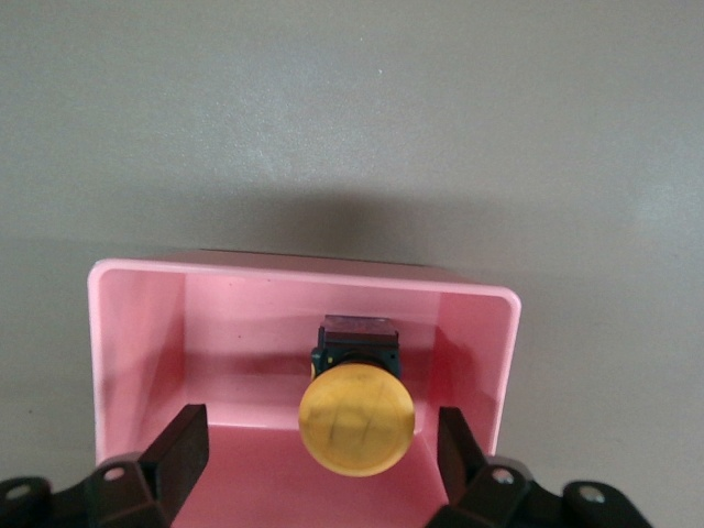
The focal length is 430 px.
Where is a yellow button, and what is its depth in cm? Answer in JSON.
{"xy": [355, 413], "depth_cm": 13.9}
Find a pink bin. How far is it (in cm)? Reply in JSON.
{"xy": [213, 329], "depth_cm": 21.3}
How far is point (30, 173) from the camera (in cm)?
19.4
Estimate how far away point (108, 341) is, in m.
0.141
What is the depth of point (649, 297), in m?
0.228
